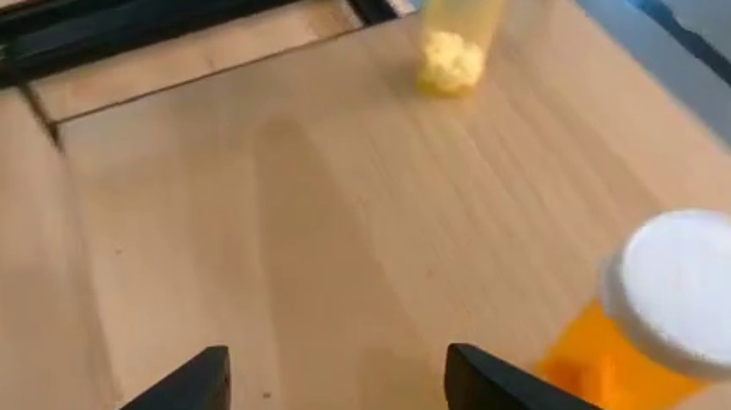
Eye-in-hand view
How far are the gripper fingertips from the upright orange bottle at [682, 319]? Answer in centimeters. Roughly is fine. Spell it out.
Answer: Six centimetres
